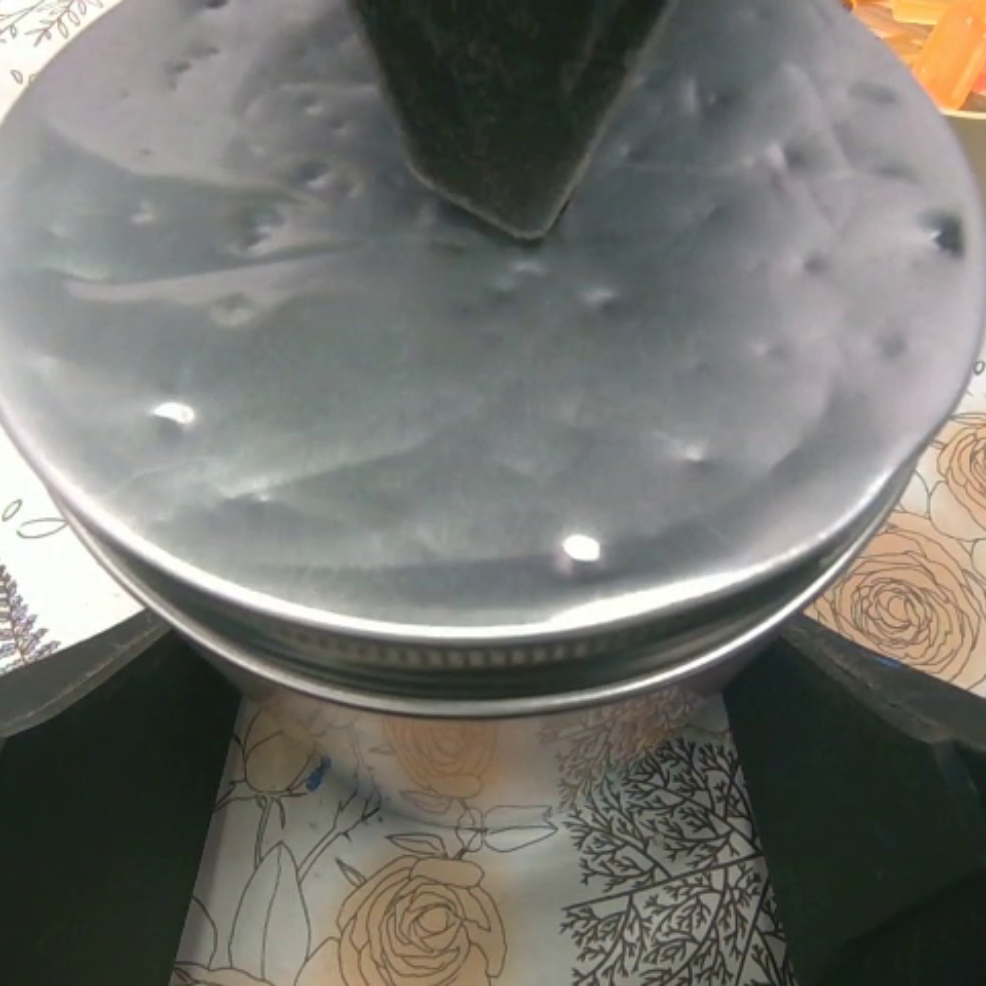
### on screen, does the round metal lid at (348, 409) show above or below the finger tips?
In the image, the round metal lid at (348, 409) is above the finger tips.

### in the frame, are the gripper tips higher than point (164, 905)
Yes.

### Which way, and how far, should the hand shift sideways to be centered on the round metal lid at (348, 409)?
Maybe 0.3 inches to the left.

